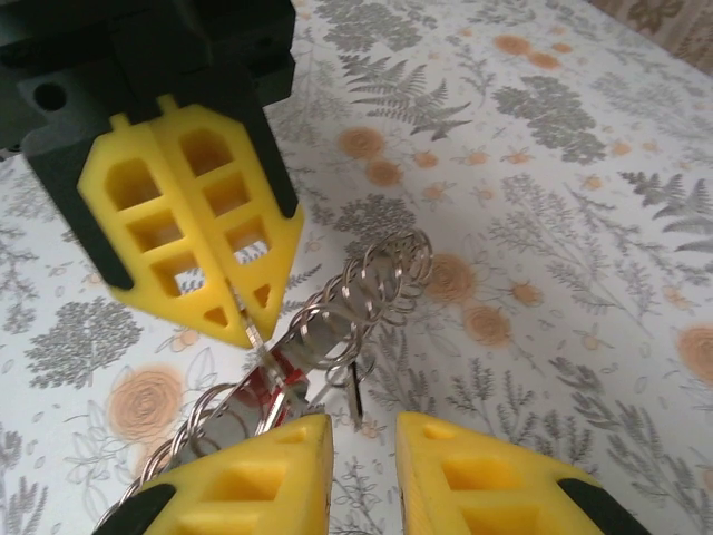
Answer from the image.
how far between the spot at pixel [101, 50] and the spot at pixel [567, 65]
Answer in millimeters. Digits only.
481
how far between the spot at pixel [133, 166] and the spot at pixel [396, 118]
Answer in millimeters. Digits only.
321
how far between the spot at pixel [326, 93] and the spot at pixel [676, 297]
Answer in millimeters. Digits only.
329
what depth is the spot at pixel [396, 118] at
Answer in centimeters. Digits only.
39.1
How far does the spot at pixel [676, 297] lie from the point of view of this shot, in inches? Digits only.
11.5
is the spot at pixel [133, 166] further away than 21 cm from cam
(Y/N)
N.
